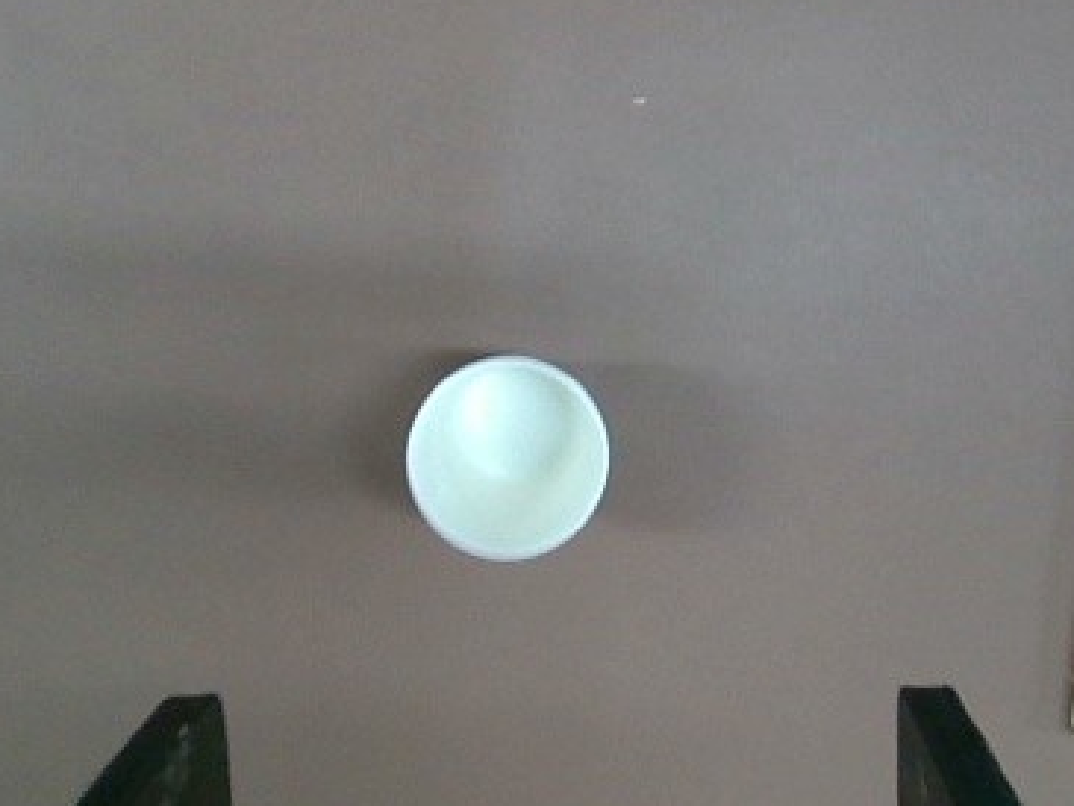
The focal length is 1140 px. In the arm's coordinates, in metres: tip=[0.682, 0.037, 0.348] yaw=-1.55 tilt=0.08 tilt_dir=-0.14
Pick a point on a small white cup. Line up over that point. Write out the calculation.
Small white cup: pixel (507, 439)
Going straight down, the gripper lands at: (592, 430)
Gap right in the picture: about -0.032 m
Gap up in the picture: about -0.004 m
Picture right, in the arm's axes = (cos(yaw), sin(yaw)) = (cos(-1.55), sin(-1.55)) = (0.021, -1.000)
Picture up, in the arm's axes = (-sin(yaw), cos(yaw)) = (1.000, 0.021)
Move = gap right * picture right + gap up * picture up = -0.032 * (0.021, -1.000) + (-0.004) * (1.000, 0.021) = (-0.005, 0.032) m
Goal = tip + move = (0.682, 0.037) + (-0.005, 0.032) = (0.677, 0.069) m
Length of the move = sqrt((-0.005)^2 + 0.032^2) = 0.032 m
Lined up to begin with (within 0.02 m)? 0.032 >= 0.02, so no
